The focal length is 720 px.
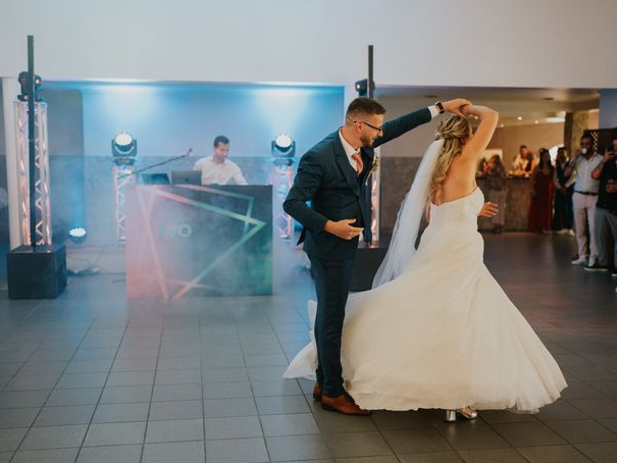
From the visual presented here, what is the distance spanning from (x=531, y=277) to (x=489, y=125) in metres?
5.48

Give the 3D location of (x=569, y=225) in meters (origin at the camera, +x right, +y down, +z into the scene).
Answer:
(5.15, -0.11, 14.24)

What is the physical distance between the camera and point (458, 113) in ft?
12.9

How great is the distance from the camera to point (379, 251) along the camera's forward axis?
7715mm

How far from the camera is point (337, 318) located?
399cm

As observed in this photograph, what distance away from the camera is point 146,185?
7.35 m

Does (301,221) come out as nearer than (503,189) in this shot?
Yes

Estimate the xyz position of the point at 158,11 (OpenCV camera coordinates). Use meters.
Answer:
(-1.89, -2.77, 9.09)

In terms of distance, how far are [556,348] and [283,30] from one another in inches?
223

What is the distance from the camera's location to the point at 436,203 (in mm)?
3998

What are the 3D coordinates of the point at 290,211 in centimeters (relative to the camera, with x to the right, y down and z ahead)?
(-10, -11, 387)

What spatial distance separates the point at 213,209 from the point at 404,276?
3.79 meters

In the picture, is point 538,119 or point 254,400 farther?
point 538,119

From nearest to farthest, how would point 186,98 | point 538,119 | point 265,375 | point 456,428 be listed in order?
point 456,428, point 265,375, point 186,98, point 538,119

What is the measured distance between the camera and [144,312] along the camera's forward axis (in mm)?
6693

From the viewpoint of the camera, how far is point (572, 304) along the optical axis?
7208 mm

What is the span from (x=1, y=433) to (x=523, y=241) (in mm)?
10492

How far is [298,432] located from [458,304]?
3.53 feet

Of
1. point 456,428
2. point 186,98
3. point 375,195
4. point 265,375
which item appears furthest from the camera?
point 186,98

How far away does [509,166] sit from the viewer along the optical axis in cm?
2158

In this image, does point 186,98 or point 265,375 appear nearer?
point 265,375

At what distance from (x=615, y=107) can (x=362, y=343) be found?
8.37 m

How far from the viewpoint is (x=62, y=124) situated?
11.7 meters
